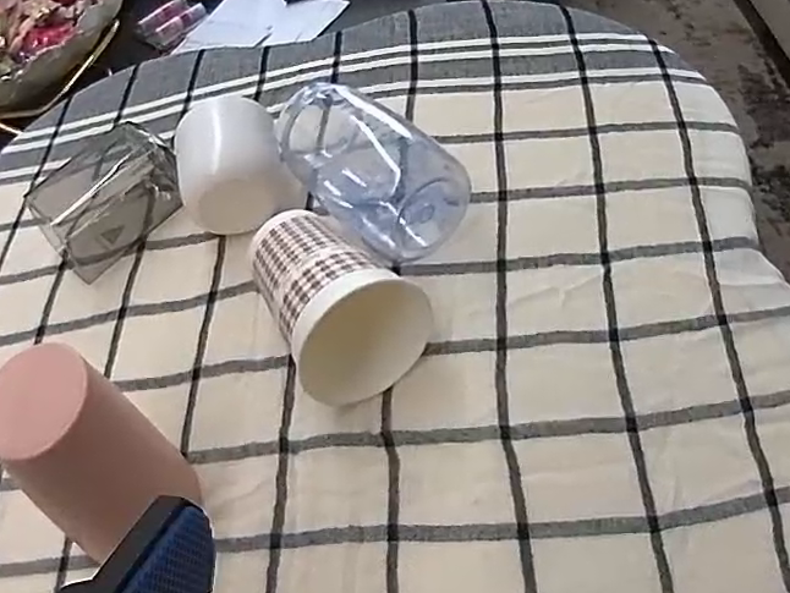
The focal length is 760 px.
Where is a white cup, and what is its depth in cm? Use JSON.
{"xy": [237, 182], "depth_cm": 41.8}
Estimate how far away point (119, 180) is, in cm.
42.1
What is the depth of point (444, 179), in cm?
39.9
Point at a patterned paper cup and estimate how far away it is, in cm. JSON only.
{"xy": [352, 319], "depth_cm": 34.7}
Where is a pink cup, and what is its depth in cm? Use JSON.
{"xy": [87, 457], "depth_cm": 26.6}
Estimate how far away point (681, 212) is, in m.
0.449
